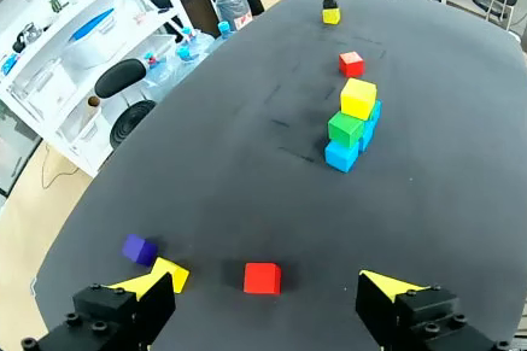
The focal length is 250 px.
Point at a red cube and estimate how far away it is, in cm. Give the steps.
Location: (261, 275)
Edge pixels: (245, 278), (280, 278)
Size in the image = 280 - 245 = 35 px
True size: about 3.4 cm
Depth = focal length * true size / size in the image = 250 * 3.4 / 35 = 24.3 cm
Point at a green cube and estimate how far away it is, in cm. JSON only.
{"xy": [344, 128], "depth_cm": 25.7}
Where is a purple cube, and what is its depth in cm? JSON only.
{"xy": [138, 249], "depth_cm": 27.9}
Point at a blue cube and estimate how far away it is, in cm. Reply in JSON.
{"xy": [341, 157], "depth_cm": 27.8}
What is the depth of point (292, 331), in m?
0.226
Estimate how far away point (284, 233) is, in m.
0.281
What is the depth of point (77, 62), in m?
1.104
